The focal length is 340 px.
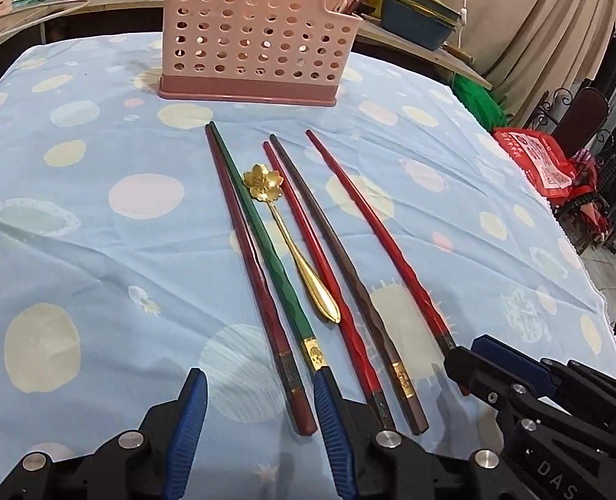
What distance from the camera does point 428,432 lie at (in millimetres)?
149

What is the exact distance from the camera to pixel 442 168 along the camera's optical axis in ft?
1.058

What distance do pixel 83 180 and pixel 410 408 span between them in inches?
9.51

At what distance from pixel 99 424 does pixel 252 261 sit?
0.114m

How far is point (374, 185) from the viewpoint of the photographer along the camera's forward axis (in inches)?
10.47

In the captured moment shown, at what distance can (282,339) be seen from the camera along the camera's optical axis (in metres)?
0.158

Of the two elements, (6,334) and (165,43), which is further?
(165,43)

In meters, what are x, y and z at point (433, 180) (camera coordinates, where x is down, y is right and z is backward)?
(-0.067, 0.120, -0.302)

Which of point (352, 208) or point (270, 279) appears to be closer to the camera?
point (270, 279)

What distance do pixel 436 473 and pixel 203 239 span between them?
162 mm

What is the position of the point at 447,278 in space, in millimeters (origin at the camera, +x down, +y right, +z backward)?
(18, 98, -223)

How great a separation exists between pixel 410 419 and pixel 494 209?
0.830 ft

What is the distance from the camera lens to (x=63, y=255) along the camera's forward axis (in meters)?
0.149

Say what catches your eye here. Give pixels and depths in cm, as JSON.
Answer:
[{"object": "pink holder", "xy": [254, 41], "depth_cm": 26.1}, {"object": "gold spoon", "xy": [292, 244], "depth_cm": 20.0}, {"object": "maroon chopstick", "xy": [254, 283], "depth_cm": 17.5}]

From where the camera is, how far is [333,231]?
21.3cm

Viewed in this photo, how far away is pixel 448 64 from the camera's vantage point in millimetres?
728

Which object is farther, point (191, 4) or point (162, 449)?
point (191, 4)

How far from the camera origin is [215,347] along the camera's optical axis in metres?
0.147
